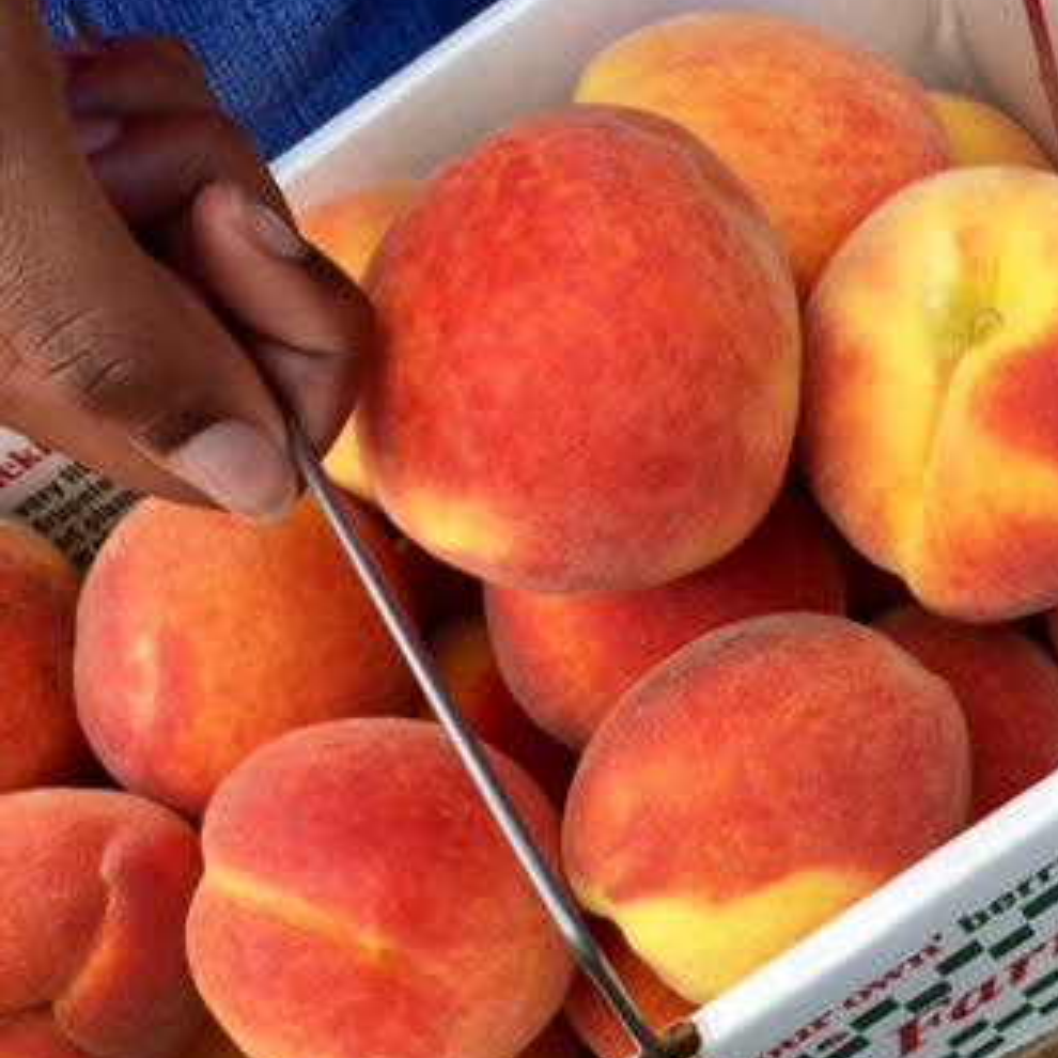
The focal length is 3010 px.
### Camera-to-peach located at x=578, y=354 range? Use cm. Roughly is fine. Leave out the unit.
47

### What's the distance from my viewpoint to the box handle wire located at x=476, y=764? Use cm. Roughly is fine. Leave out the unit.
46

### How far away from the viewer does the point at x=363, y=56 sit? Use cm. Roughly is fine. Leave out the unit.
64

### Check whether the distance from the camera to the point at x=161, y=129 exceeds 89 cm.
no

### what is distance of the point at x=363, y=370 to the camera
Use cm. Roughly is fine. Leave out the unit.
49

### How far is the point at x=197, y=652 from me, looking through this camera? Use cm. Roughly is fine. Leave out the unit.
53

